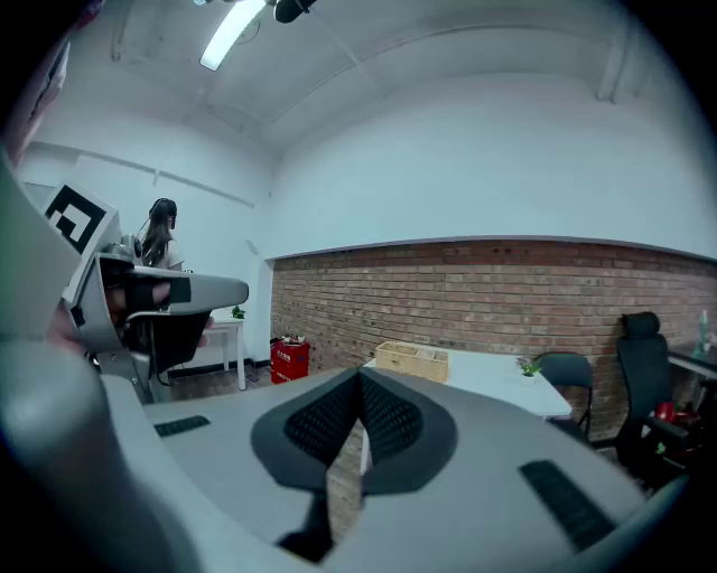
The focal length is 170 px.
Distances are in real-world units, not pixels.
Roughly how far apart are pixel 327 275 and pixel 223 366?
66.61 inches

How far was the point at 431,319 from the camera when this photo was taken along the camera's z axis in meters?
1.018

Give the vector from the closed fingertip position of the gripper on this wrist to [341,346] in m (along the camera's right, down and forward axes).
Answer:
(-0.141, 0.465, 1.269)

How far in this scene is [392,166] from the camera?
1.091 metres

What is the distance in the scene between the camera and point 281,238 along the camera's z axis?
174.7cm

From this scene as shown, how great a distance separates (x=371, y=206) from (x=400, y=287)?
617 millimetres

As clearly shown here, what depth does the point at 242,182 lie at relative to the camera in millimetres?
1735

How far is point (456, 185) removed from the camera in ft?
2.803

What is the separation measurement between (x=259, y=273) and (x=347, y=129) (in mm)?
1927

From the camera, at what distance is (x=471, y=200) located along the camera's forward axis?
811mm

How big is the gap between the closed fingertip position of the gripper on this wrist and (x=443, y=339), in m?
1.053

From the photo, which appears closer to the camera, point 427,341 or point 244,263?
point 427,341

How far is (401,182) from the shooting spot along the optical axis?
3.433ft

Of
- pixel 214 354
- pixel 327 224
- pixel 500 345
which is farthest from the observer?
pixel 214 354

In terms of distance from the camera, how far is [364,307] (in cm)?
128.7

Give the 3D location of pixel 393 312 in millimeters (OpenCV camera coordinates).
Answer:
(245, 194, 1160)

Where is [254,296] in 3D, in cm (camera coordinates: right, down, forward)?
(-128.3, 13.6, 190.4)

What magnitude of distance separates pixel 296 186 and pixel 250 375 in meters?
2.233

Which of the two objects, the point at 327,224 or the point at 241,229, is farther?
the point at 241,229

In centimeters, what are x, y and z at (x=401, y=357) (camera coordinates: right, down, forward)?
(17.0, 28.9, 63.3)

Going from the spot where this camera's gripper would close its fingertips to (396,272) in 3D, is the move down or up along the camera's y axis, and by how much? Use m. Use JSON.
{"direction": "up", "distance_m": 0.142}

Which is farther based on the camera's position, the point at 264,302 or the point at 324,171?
the point at 264,302

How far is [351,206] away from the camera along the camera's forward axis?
1.259 metres

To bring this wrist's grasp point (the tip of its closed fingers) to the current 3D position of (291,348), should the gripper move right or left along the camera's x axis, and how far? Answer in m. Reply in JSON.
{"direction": "left", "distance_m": 0.604}

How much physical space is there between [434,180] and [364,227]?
564 mm

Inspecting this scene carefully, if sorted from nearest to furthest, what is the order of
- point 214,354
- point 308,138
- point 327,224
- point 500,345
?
point 500,345 < point 327,224 < point 214,354 < point 308,138

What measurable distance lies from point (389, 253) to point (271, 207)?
1.757 meters
